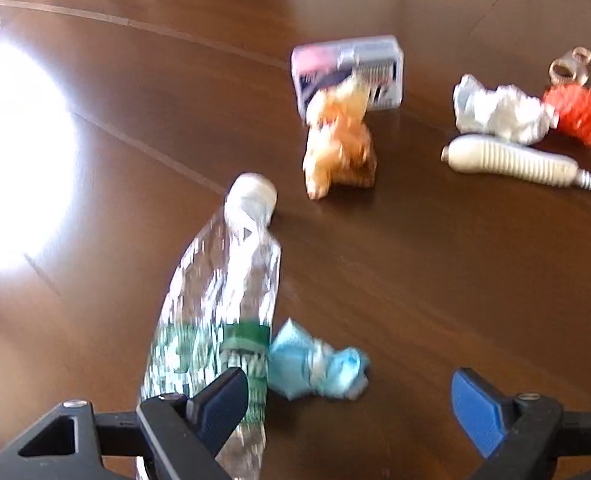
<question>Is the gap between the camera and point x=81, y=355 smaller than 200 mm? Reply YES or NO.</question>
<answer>NO</answer>
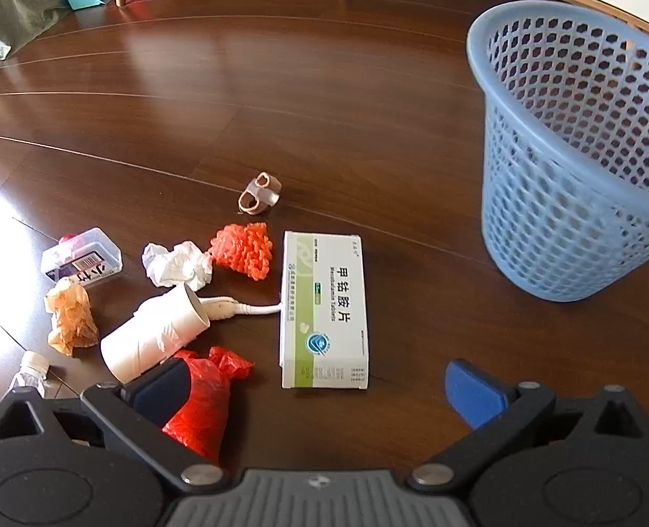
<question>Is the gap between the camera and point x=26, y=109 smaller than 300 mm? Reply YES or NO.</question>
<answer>NO</answer>
